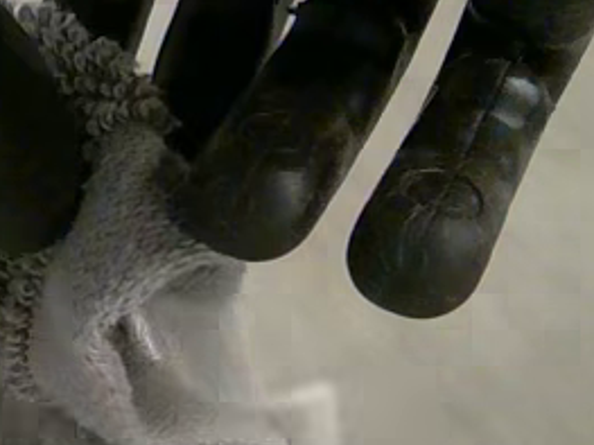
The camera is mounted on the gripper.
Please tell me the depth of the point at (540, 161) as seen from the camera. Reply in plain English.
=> Roughly 63.1 centimetres from the viewpoint.
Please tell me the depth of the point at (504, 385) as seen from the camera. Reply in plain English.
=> Depth: 57.5 centimetres.
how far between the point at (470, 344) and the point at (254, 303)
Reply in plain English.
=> Looks like 15.0 centimetres.
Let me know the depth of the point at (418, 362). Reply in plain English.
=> I'd say 59.4 centimetres.
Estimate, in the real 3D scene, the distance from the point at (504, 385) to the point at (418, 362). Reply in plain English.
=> Straight line: 5.4 centimetres.
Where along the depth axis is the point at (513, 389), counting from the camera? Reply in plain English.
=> It's roughly 57.3 centimetres from the lens.
